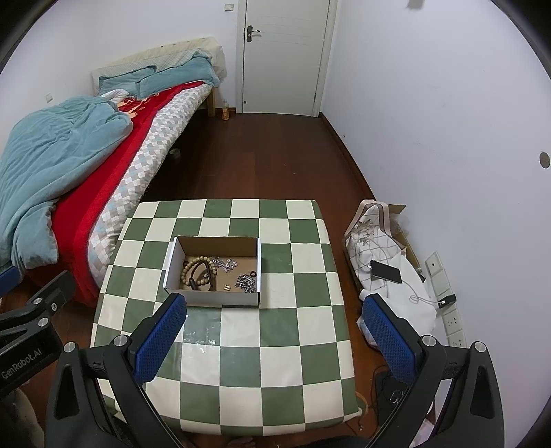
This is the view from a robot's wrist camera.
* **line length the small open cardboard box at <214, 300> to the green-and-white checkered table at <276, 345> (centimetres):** 14.7
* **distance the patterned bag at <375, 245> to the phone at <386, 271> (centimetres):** 13.7
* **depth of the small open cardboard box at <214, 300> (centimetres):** 38.5
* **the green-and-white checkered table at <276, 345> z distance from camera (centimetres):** 36.8
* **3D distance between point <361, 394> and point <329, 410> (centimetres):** 55.1
